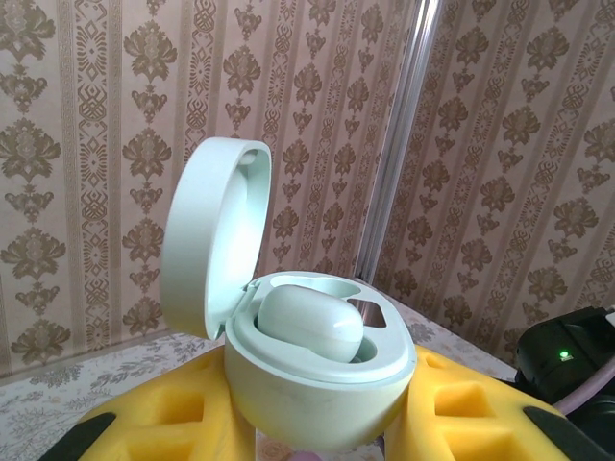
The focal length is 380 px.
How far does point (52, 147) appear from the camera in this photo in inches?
17.98

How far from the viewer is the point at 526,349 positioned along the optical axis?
27.7 cm

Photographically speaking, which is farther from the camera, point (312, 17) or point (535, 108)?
point (535, 108)

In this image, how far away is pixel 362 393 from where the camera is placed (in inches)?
2.38

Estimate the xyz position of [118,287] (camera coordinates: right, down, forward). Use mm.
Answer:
(-298, 88, 577)

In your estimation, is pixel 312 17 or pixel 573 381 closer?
pixel 573 381

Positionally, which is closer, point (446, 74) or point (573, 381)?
point (573, 381)

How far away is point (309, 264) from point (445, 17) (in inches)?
24.03

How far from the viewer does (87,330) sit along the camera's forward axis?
0.568 meters

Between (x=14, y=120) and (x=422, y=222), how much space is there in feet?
2.504

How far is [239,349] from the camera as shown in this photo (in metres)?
0.067

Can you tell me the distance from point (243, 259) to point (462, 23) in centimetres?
86.2

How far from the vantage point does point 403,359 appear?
2.72 inches

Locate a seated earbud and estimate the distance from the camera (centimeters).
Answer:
(308, 322), 6.8 centimeters

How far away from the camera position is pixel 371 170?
903 mm

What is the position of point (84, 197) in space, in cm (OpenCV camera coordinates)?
(-30.6, -4.6, 50.1)

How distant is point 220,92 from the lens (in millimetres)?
578

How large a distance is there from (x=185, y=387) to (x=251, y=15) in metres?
0.617
